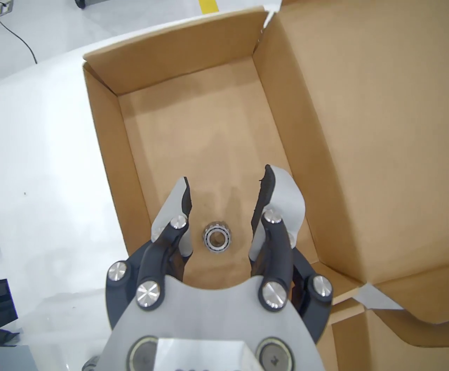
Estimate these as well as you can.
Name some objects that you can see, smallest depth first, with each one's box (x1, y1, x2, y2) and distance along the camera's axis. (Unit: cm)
- brown cardboard box: [85, 0, 449, 371]; 15.4 cm
- metal roller bearing: [203, 222, 232, 253]; 21.1 cm

